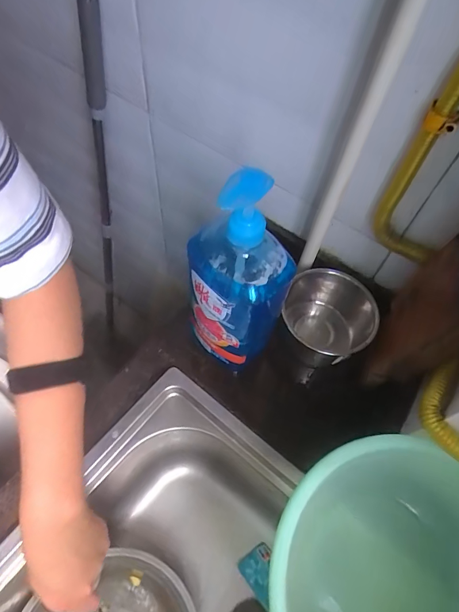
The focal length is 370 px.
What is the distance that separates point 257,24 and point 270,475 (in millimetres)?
478

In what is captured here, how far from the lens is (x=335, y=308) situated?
0.569 metres

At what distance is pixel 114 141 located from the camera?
29.63 inches

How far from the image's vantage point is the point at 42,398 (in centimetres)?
31.3

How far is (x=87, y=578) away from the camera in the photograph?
339 mm

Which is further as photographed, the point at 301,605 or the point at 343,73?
the point at 301,605

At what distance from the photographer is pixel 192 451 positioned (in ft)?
1.949

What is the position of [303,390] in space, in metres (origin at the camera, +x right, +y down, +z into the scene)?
(0.105, 0.120, 0.525)

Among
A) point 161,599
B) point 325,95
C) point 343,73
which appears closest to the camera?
point 343,73

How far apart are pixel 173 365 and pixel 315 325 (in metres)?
0.221

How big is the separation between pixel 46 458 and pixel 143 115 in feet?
1.800

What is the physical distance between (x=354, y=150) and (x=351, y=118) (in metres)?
0.086

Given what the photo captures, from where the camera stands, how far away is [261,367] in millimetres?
537

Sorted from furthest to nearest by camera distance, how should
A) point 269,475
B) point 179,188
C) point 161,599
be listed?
point 179,188 > point 161,599 > point 269,475

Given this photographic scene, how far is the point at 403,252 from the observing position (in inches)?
17.95

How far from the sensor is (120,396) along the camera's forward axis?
49.8 centimetres

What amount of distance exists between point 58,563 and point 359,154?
1.965 ft

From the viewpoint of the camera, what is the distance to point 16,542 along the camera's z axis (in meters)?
0.402

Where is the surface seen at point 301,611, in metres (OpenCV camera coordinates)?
(0.078, 0.332, 0.403)

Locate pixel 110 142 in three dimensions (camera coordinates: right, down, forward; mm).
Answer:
(-246, -338, 766)

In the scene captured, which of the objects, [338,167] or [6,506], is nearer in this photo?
[6,506]

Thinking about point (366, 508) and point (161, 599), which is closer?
point (366, 508)

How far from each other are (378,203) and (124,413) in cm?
42.2
